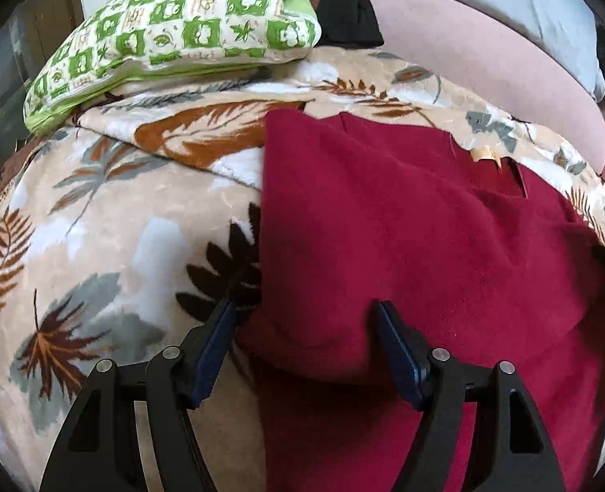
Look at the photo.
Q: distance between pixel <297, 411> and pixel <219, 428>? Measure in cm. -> Roughly 3.8 cm
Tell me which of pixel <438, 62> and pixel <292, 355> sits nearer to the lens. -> Pixel <292, 355>
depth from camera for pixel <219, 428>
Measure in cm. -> Roughly 8.7 cm
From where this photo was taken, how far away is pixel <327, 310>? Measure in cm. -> Roughly 10.3 cm
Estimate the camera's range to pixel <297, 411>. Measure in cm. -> Roughly 9.2 cm
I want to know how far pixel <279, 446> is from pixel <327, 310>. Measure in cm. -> Roughly 6.8 cm
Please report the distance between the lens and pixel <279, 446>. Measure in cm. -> Roughly 8.3 cm
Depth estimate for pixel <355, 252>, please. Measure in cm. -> Roughly 11.6 cm
